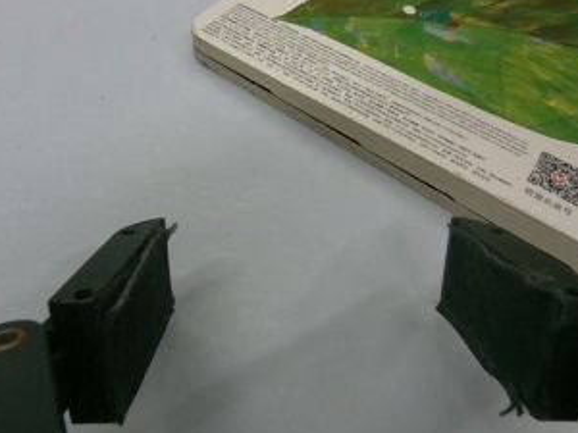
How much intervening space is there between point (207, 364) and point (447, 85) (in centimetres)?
18.3

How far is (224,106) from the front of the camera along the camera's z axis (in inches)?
9.08

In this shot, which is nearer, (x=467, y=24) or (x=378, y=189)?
(x=378, y=189)

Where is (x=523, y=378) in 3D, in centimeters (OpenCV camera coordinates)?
(4.5, 3.1, 8.2)

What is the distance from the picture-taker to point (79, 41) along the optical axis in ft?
0.827

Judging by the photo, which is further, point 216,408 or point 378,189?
point 378,189

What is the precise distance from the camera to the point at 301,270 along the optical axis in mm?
182

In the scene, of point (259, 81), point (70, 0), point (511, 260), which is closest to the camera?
point (511, 260)

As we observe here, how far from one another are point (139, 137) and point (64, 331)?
16.3cm

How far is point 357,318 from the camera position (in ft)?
0.566

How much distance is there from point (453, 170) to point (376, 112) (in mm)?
47

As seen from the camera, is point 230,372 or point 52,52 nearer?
point 230,372

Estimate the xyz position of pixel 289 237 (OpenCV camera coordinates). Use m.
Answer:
(0.000, 0.010, 0.191)

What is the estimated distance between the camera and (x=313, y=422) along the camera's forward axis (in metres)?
0.151

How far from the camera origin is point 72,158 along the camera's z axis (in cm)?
20.6

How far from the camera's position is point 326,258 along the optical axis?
18.6 centimetres

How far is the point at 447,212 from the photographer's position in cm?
20.3

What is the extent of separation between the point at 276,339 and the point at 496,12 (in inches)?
9.57

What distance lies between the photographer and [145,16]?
26.8 cm

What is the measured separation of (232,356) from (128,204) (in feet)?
0.286

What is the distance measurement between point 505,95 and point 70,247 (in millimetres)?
227

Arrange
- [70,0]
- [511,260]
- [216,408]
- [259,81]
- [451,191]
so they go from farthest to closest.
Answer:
[70,0] > [259,81] > [451,191] > [216,408] > [511,260]

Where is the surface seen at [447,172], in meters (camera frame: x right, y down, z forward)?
(0.072, -0.020, 0.192)
